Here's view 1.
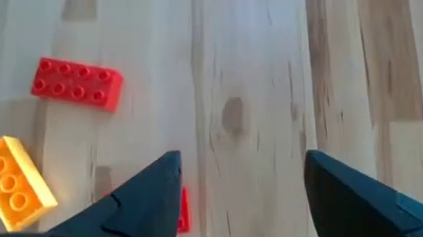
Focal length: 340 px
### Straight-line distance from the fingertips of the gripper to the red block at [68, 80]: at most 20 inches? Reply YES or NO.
YES

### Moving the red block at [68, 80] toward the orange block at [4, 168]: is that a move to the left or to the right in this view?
left

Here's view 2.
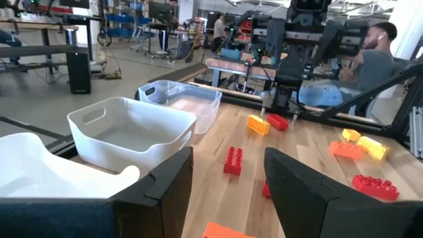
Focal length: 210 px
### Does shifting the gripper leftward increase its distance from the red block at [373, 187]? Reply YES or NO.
YES

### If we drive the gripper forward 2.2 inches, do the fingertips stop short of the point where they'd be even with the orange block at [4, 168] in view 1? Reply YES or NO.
YES

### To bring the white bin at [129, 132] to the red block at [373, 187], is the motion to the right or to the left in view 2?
right

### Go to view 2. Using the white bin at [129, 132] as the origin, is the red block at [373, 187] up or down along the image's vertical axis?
down

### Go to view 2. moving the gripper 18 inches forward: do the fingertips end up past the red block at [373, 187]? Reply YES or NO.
YES

